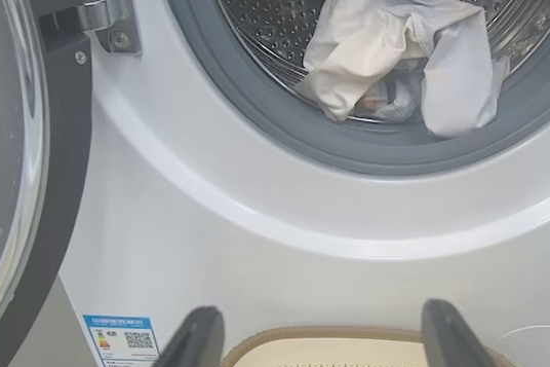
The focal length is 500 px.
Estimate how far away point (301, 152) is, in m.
0.381
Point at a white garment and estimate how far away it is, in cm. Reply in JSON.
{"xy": [389, 21], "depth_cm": 38.2}
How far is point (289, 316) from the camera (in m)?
0.474
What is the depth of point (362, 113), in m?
0.416
